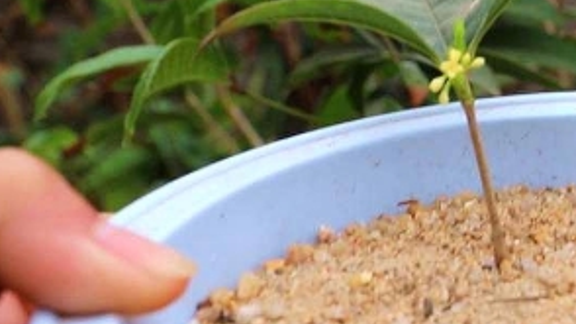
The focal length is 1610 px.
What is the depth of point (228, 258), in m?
0.257
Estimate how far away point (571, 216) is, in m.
0.277
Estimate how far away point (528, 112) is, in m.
0.285
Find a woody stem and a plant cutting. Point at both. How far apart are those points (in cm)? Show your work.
Woody stem: pixel (486, 183), depth ≈ 25.8 cm
Plant cutting: pixel (445, 8), depth ≈ 26.5 cm
Offset across the image ≈ 2.9 cm
Depth offset = 26.5 - 25.8 = 0.7 cm
Total distance = √(offset across the image² + depth offset²) = √(2.9² + 0.7²) = 3.0 cm
